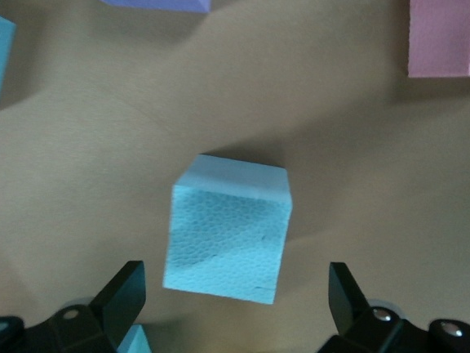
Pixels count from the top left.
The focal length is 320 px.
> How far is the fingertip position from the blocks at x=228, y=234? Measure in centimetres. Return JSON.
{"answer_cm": 2.6}
